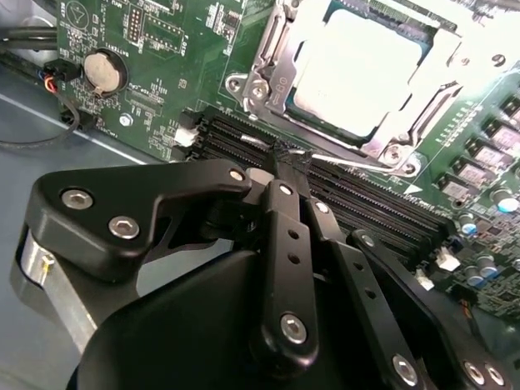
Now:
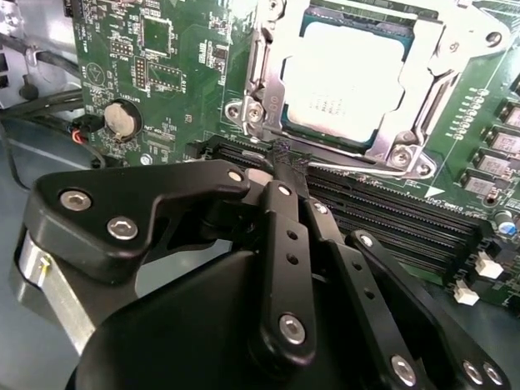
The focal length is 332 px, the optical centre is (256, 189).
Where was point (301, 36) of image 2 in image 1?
[324, 21]
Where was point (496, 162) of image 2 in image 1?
[475, 171]
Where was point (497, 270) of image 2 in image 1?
[455, 264]
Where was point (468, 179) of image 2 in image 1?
[447, 183]
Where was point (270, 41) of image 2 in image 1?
[291, 19]
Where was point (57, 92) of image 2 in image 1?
[20, 25]
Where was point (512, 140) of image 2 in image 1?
[492, 154]
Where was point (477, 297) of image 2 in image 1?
[432, 285]
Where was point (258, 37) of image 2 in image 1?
[279, 13]
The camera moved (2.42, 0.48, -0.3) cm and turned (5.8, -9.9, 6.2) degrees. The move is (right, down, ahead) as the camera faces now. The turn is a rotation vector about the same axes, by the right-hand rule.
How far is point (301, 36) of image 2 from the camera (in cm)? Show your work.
Match in image 1: (324, 21)
Lens distortion: small
Corrected for the turn = (324, 21) rotated by (-5.8, 9.9, -6.2) degrees = (365, 45)
Disparity in x = 365 - 301 = 64 px
Pixels from centre = 365 - 256 = 109 px
Depth = (focal length * move right - pixels from centre * move ahead) / disparity = (332 * 2.42 - 109 * (-0.3)) / 64 = (803.44 - (-32.7)) / 64 = 836.14 / 64 = 13.1 cm
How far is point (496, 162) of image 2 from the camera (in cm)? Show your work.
Match in image 1: (475, 171)
Lens distortion: small
Corrected for the turn = (475, 171) rotated by (-5.8, 9.9, -6.2) degrees = (566, 174)
Disparity in x = 566 - 496 = 70 px
Pixels from centre = 566 - 256 = 310 px
Depth = (focal length * move right - pixels from centre * move ahead) / disparity = (332 * 2.42 - 310 * (-0.3)) / 70 = (803.44 - (-93)) / 70 = 896.44 / 70 = 12.8 cm
